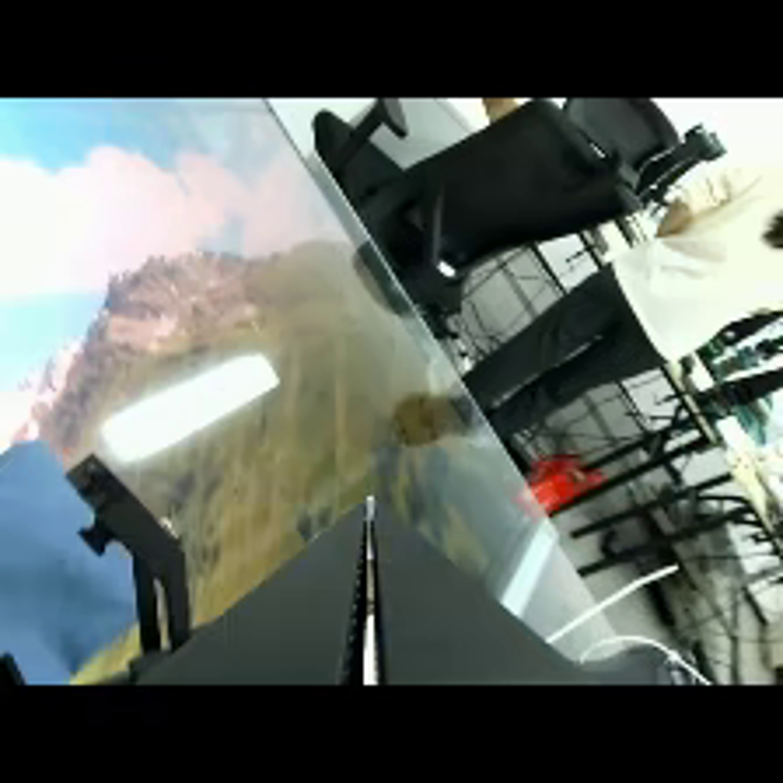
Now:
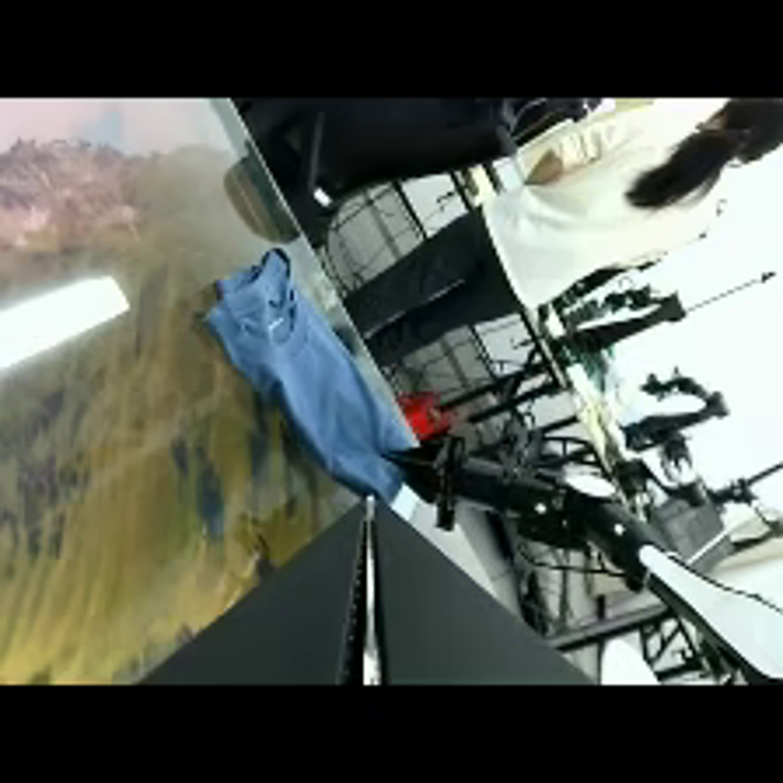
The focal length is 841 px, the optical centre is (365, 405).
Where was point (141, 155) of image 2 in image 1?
[262, 257]
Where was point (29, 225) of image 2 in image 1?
[160, 331]
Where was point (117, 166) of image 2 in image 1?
[239, 269]
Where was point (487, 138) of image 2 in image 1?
[608, 198]
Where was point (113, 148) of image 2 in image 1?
[235, 254]
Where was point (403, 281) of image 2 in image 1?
[537, 343]
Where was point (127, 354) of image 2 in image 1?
[252, 438]
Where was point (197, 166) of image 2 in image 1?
[316, 258]
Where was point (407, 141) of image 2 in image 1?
[527, 209]
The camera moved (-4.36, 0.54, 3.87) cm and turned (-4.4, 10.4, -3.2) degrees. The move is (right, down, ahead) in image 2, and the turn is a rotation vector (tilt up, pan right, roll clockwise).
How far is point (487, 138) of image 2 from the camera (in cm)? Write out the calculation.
In image 1: (608, 198)
Lens distortion: small
Without the rotation = (608, 198) rotated by (4.4, -10.4, 3.2) degrees = (465, 146)
Shift in x = 465 - 487 = -22 px
Pixels from centre = 465 - 365 = 100 px
Depth = (focal length * move right - pixels from centre * move ahead) / shift = (841 * (-4.36) - 100 * 3.87) / (-22) = (-3666.76 - 387) / (-22) = -4053.76 / (-22) = 184.3 cm
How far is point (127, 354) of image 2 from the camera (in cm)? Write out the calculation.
In image 1: (252, 438)
Lens distortion: small
Without the rotation = (252, 438) rotated by (4.4, -10.4, 3.2) degrees = (91, 362)
Shift in x = 91 - 127 = -36 px
Pixels from centre = 91 - 365 = -274 px
Depth = (focal length * move right - pixels from centre * move ahead) / shift = (841 * (-4.36) - (-274) * 3.87) / (-36) = (-3666.76 - (-1060.38)) / (-36) = -2606.38 / (-36) = 72.4 cm
